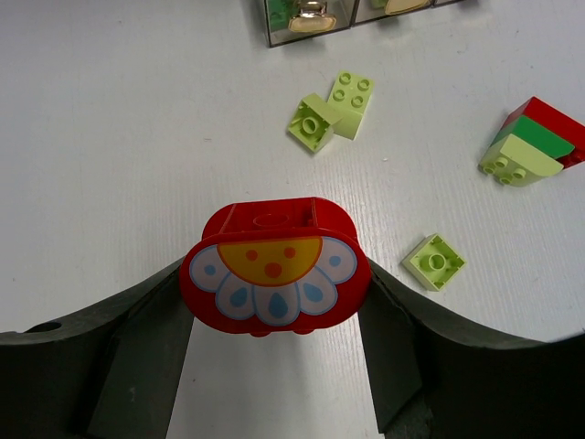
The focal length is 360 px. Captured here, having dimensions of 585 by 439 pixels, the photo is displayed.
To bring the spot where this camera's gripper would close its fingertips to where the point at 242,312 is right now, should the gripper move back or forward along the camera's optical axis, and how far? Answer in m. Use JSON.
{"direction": "back", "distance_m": 0.032}

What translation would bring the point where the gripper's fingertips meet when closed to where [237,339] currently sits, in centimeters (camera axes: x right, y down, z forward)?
(-3.7, 7.3, 13.0)

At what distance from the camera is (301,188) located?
0.986ft

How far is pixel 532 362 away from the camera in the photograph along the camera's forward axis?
4.4 centimetres

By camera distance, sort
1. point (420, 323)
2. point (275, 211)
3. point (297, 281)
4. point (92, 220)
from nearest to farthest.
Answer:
point (420, 323), point (297, 281), point (275, 211), point (92, 220)

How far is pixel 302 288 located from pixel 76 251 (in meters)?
0.251

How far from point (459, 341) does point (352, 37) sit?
1.070 feet

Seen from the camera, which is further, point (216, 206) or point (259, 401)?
point (216, 206)

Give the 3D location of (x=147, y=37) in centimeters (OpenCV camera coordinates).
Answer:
(-13.3, -17.2, 32.4)

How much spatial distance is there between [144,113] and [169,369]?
0.261 m

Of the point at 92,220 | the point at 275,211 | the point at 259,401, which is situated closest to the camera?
the point at 275,211

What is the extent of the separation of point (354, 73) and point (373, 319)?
0.795 ft

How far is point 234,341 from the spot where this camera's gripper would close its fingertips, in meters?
0.154

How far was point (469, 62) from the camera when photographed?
323 mm

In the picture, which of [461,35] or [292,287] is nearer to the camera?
[292,287]

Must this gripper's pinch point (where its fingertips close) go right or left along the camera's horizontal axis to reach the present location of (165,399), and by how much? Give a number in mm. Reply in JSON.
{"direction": "left", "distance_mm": 33}

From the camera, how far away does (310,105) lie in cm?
27.7

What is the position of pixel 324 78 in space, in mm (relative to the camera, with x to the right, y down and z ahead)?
(29, -131, 319)

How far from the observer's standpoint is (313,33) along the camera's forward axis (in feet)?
1.039

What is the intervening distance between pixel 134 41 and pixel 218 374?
30.0 centimetres

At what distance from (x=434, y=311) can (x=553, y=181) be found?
291 mm

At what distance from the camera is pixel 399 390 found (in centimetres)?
8.8

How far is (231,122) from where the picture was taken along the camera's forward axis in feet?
1.019

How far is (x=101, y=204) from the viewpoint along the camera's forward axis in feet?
0.974

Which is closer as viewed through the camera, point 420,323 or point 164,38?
point 420,323

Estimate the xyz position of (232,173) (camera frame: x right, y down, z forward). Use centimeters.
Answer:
(-5.1, -4.3, 30.2)

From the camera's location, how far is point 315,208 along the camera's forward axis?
13.1 cm
